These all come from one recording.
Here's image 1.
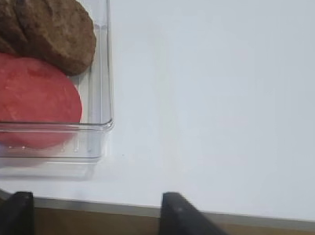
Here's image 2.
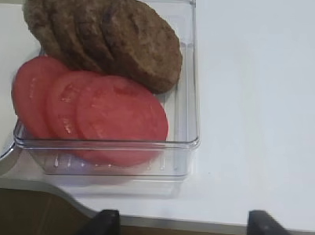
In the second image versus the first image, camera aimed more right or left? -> left
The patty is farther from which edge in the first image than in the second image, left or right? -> right
